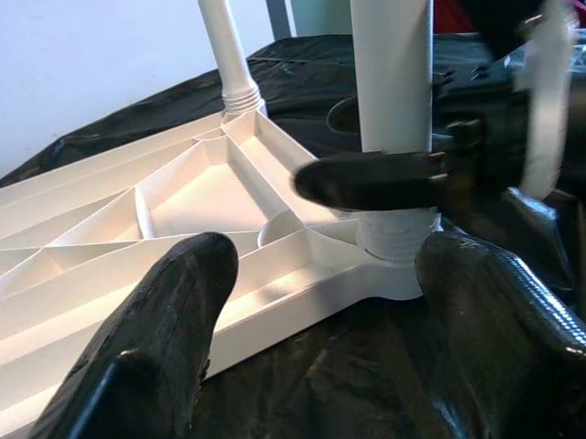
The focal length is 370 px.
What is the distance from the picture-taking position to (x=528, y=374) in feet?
0.20

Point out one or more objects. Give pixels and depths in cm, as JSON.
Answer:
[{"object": "threaded collar", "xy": [396, 233], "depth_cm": 20.2}]

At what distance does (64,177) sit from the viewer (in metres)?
0.36

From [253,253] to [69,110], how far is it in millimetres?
513

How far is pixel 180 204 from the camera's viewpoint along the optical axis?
33.3 cm

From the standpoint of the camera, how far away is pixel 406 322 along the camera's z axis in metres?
0.21

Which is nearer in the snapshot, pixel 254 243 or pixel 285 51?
pixel 254 243

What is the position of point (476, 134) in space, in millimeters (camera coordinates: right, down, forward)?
(74, -34, 153)

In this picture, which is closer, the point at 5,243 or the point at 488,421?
the point at 488,421

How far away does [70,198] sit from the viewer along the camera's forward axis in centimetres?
35.6

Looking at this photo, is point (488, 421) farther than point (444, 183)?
No

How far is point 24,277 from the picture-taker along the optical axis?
0.862 feet

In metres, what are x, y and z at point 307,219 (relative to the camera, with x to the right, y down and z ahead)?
(0.008, 0.001, 0.276)

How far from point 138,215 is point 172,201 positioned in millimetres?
41

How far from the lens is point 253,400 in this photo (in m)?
0.20

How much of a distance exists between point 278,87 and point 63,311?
17.40 inches

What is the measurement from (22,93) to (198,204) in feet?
1.29

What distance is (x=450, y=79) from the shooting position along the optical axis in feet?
0.56
